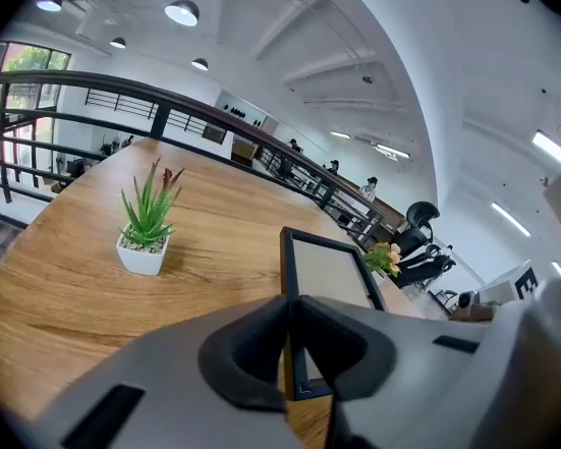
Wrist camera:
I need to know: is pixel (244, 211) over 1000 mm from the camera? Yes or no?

No

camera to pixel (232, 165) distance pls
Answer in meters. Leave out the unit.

0.811

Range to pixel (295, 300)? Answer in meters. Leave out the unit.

0.112

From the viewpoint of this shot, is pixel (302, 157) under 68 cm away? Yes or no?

No

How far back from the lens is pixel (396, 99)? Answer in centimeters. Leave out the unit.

223.1

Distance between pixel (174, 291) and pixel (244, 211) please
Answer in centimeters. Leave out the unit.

28.4

